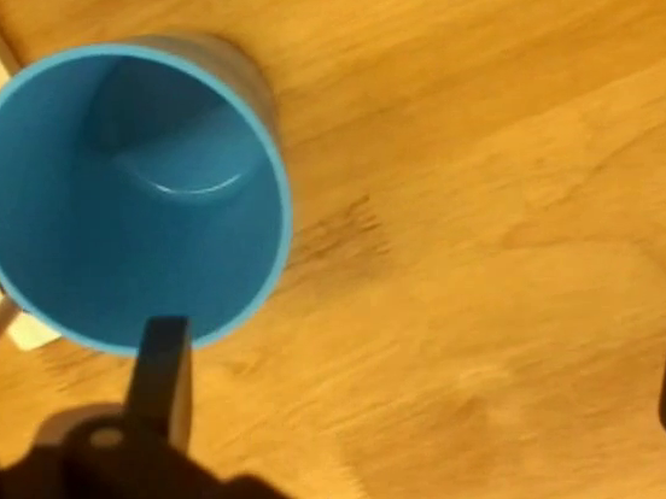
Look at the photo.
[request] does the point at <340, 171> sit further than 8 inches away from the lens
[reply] Yes.
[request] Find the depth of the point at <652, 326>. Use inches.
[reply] I'd say 12.1 inches.
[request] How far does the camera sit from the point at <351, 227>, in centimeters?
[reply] The camera is 29.6 centimeters from the point at <351, 227>.
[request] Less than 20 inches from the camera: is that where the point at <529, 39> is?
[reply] Yes.
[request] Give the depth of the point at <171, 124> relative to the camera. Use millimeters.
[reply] 282 millimeters, roughly.
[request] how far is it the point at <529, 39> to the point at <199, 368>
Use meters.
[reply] The distance is about 0.158 meters.
